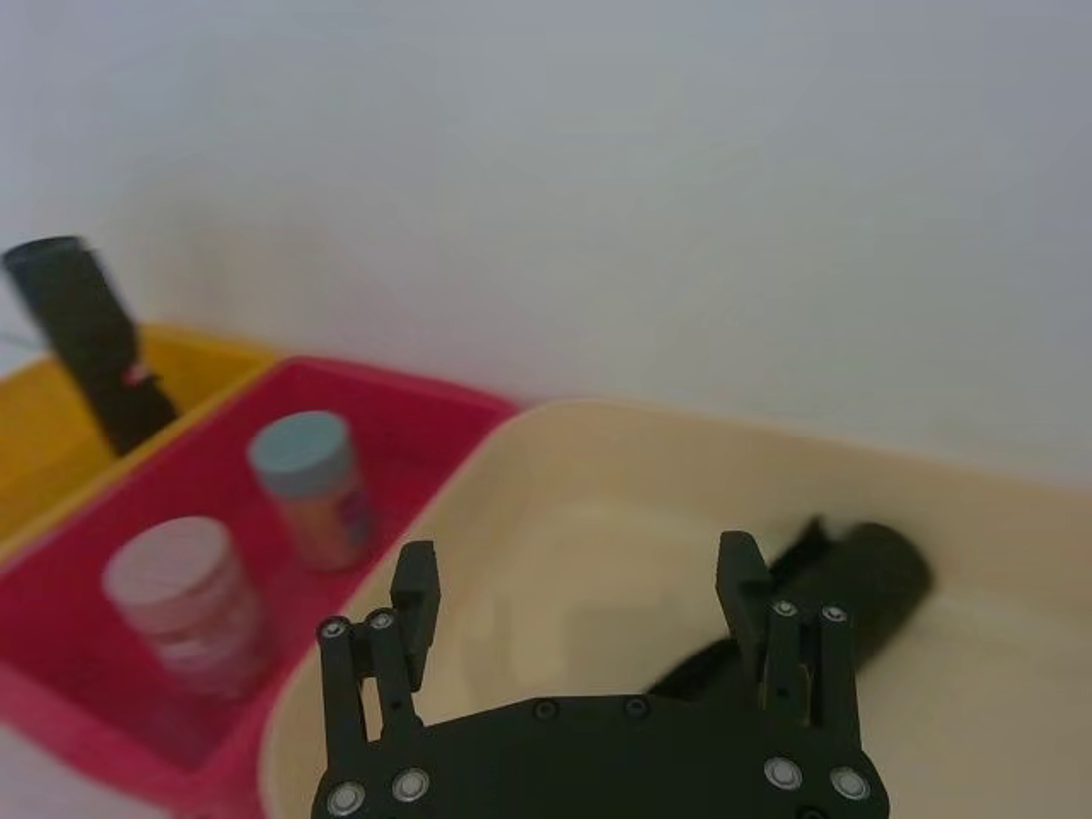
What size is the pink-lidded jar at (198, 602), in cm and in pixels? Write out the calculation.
Physical span ≈ 8.6 cm
Edges: (142, 534), (260, 675)
Span in pixels = √((260 - 142)² + (675 - 534)²) = 184 px
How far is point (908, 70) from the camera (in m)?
0.24
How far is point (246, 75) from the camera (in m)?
0.37
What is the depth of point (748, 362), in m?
0.33
